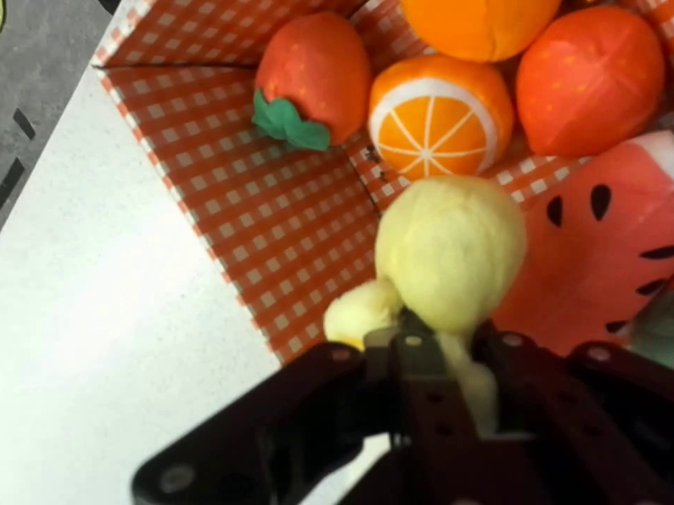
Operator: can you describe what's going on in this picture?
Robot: a black gripper is holding something over the edge of a box with a red and white checked lining. the box has soft toy fruit in it, and it's sitting on a white surface with a bit of grey visible in the top left corner.
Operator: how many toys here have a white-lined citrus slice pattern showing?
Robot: just one toy shows a citrus slice pattern.
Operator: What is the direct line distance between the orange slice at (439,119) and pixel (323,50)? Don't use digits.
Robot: Fifty millimetres.
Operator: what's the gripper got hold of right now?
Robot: it's holding a soft, pale yellow plush thing with rounded lumps.
